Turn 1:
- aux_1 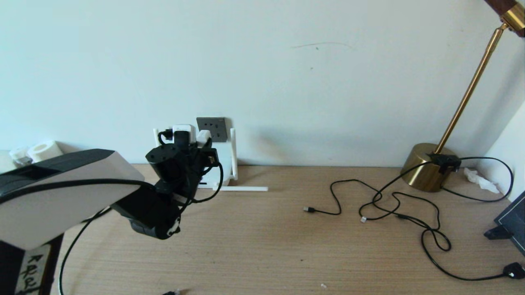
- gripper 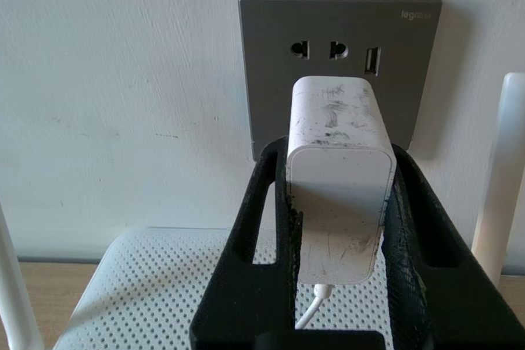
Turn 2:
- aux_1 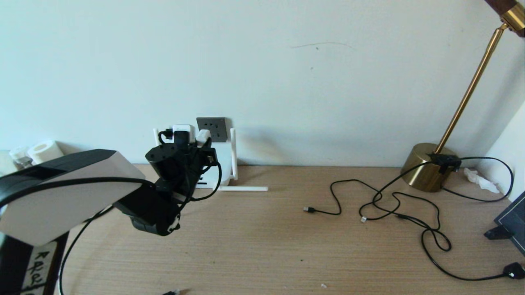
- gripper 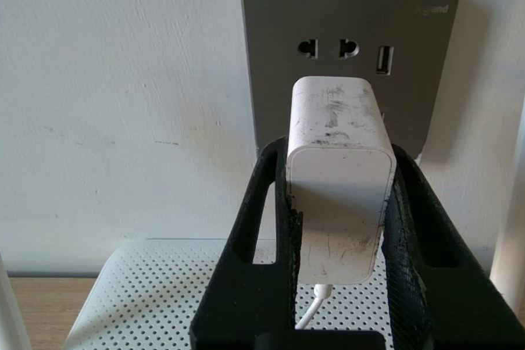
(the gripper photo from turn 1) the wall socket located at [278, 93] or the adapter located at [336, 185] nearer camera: The adapter.
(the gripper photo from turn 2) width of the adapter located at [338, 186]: 1.1 in.
